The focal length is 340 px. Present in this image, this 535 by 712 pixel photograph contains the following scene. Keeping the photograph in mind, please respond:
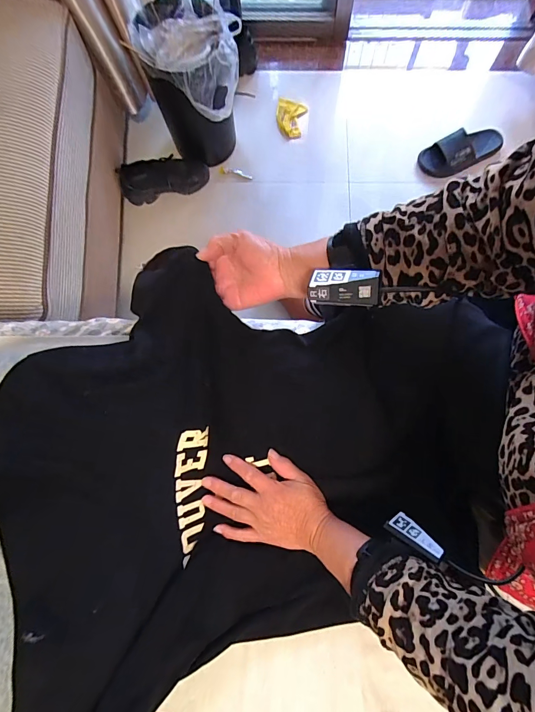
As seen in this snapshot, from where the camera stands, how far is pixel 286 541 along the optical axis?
402mm

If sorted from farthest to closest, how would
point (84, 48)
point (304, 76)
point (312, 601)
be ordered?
point (304, 76), point (84, 48), point (312, 601)

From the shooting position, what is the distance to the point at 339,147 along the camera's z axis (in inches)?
57.07

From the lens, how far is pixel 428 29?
125.0cm

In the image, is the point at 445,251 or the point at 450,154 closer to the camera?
the point at 445,251

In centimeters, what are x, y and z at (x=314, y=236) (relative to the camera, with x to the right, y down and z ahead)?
(17.6, -41.6, 127.2)

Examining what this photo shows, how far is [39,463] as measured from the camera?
31.4cm

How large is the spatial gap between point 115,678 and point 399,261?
1.494 feet

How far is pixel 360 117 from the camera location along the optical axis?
1438 mm

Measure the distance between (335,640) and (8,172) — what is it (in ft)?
3.287

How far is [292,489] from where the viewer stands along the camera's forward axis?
408 mm

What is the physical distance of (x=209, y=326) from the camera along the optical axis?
1.436ft

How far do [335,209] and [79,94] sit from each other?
73.9cm

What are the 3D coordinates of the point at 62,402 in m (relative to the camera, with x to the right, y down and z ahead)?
(-0.189, 0.047, 0.332)

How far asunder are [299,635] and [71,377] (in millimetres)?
385

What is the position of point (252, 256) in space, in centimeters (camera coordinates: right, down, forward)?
(-1.4, -10.9, 40.7)

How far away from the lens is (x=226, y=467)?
43.4cm

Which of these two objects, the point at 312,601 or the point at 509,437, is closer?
the point at 509,437

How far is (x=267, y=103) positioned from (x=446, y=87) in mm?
710

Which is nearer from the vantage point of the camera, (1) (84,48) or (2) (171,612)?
(2) (171,612)

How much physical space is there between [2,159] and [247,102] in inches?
31.04

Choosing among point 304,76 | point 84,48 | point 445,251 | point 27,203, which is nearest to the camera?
point 445,251

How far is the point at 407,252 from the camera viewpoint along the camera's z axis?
1.057 feet
